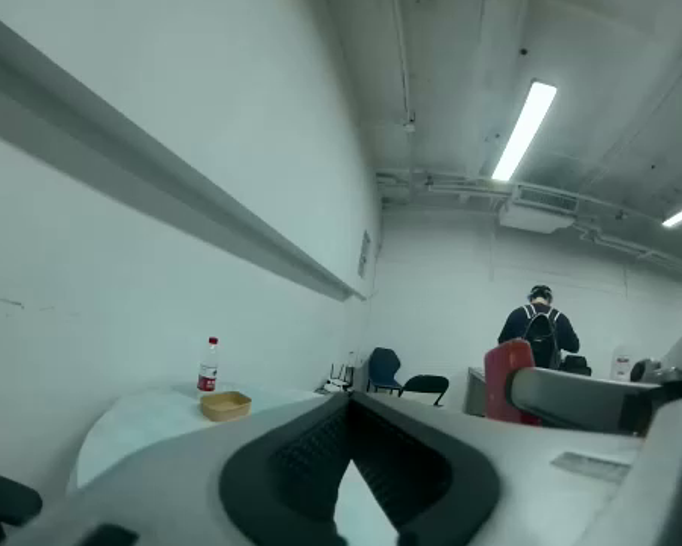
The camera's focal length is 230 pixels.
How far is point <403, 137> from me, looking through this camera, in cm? 224.0
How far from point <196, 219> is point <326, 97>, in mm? 1215
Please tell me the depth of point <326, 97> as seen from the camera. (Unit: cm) 136.0
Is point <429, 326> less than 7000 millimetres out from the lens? Yes.
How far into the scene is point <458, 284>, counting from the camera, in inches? 124.0
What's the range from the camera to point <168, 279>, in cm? 73.2
